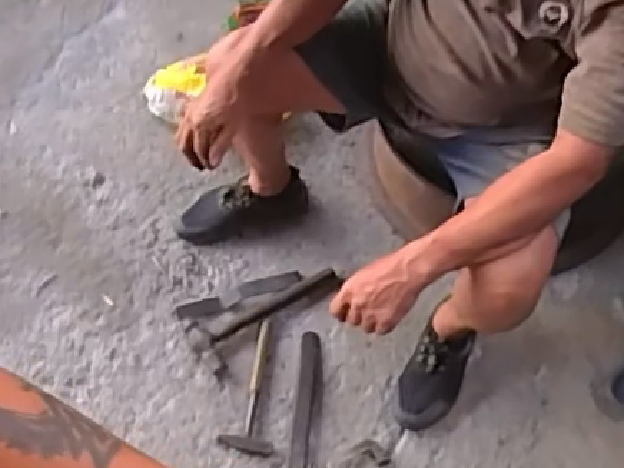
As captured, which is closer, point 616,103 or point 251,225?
point 616,103

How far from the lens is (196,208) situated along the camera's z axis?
1624 millimetres

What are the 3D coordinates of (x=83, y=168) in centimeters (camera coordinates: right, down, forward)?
(-47.4, -13.6, 168.4)

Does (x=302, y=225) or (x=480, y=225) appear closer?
(x=480, y=225)

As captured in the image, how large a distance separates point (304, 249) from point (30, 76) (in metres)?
0.77

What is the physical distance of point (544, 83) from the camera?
1211 mm

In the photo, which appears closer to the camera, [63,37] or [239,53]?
[239,53]

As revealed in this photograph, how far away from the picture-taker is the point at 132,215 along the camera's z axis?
1.68 m

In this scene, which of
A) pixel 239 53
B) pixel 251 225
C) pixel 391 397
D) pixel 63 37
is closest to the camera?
pixel 239 53

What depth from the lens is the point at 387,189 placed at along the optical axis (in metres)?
1.58

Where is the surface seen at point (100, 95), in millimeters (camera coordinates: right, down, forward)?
(-476, -311, 1844)

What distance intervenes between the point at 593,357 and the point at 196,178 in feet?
2.81

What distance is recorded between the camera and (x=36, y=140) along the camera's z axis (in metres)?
1.73

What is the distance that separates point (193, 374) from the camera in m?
1.52

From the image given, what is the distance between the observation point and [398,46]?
1.29 meters

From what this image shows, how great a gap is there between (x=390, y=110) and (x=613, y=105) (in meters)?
0.42

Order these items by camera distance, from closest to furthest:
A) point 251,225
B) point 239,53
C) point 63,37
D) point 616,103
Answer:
point 616,103
point 239,53
point 251,225
point 63,37

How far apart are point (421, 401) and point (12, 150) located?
99.9 centimetres

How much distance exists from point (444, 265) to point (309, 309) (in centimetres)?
50.6

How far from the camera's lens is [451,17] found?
1222mm

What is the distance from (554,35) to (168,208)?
2.773 feet

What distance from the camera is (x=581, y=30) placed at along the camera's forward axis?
108.1 cm

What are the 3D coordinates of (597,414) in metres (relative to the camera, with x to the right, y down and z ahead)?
(0.520, 0.333, 1.542)
